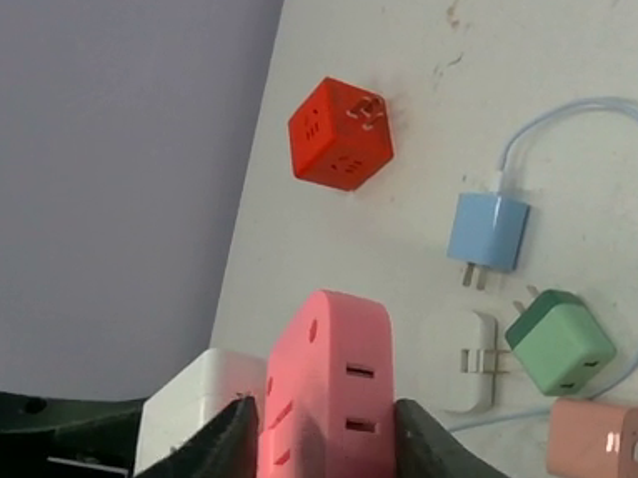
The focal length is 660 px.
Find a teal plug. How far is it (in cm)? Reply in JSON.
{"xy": [558, 342], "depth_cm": 33.9}
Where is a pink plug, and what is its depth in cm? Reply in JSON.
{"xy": [325, 453], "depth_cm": 13.5}
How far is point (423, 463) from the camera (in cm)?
10.4
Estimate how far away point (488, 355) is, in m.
0.403
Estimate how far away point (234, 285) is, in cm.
74.7
